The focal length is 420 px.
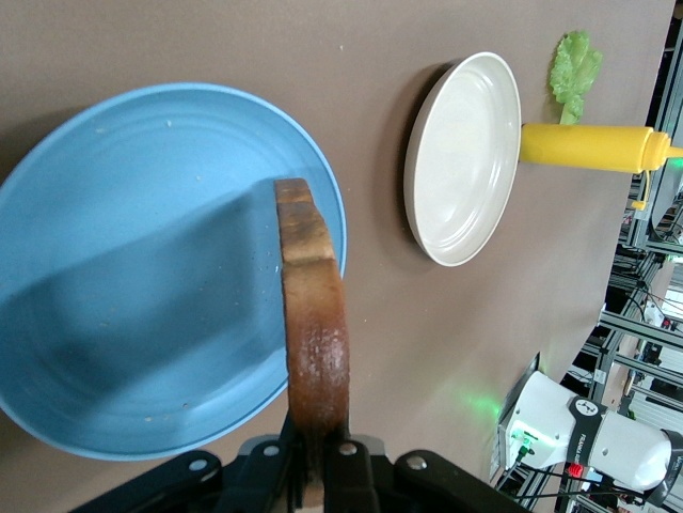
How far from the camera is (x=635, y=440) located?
28.28 inches

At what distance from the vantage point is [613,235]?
1189mm

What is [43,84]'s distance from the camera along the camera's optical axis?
17.1 cm

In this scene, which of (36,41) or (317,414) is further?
(36,41)

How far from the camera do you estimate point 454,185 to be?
1.390 feet

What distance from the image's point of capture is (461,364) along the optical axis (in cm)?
58.6

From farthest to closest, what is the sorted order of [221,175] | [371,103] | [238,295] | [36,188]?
[371,103], [238,295], [221,175], [36,188]

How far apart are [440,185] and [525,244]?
0.316m

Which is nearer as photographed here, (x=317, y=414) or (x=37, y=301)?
(x=317, y=414)

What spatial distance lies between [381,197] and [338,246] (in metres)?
0.098

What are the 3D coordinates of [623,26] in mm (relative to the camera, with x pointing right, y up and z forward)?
(491, 413, 723)

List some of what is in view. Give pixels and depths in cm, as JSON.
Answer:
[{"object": "brown bread slice", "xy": [314, 332], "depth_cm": 11.6}, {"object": "beige plate", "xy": [463, 159], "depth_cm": 42.3}, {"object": "blue plate", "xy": [139, 246], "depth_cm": 20.8}]

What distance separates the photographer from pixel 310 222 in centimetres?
14.9

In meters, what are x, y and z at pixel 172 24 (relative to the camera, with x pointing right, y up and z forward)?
(-0.084, 0.116, 0.200)

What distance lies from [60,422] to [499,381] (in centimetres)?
70.4

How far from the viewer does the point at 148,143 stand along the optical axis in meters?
0.185

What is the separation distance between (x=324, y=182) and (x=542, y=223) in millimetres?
547

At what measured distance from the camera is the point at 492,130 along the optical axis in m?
0.440
